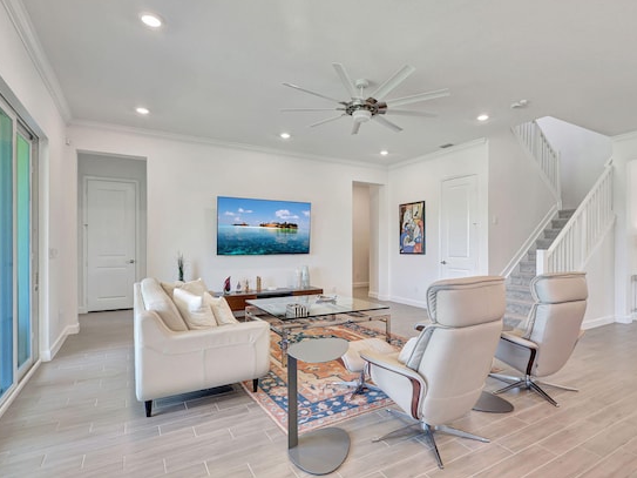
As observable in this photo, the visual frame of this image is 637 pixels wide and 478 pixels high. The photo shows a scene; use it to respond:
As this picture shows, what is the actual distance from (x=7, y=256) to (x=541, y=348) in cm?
426

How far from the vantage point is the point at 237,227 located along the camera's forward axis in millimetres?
5876

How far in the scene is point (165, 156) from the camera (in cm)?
554

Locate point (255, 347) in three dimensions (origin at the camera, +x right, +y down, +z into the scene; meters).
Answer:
(-0.49, 0.84, 2.82)

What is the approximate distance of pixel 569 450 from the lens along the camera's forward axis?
6.68 ft

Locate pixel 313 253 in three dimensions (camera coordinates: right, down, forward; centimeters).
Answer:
(-7, 26, 662)

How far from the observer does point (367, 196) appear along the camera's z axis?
10016 mm

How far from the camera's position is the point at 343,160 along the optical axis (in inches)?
270

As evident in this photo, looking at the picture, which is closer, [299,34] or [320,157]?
[299,34]

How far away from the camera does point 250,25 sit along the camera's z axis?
271cm

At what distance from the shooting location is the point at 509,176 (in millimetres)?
5679

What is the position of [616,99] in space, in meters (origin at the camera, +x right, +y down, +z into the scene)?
(3.40, -1.59, 3.80)

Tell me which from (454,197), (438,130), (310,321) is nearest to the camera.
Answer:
(310,321)

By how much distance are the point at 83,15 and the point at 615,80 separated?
473cm

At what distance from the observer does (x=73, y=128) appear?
16.5 feet

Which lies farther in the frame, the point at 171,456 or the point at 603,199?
the point at 603,199

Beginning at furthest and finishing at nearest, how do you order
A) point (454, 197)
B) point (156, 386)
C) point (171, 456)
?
point (454, 197) > point (156, 386) > point (171, 456)

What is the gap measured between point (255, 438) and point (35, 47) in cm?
352

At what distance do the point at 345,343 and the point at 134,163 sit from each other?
6108mm

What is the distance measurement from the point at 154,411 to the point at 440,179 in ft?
18.0

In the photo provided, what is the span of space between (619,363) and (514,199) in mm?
3048

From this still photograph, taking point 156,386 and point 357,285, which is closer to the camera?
point 156,386

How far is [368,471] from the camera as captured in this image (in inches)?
75.7
